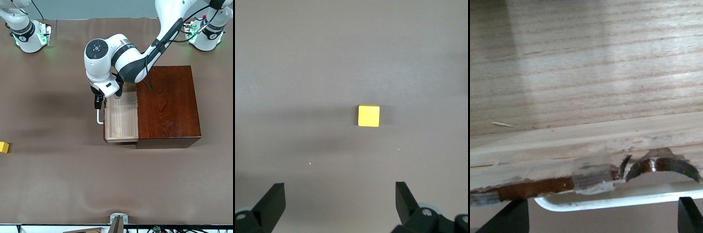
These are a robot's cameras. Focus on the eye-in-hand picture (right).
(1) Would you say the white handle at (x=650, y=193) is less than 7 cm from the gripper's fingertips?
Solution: Yes
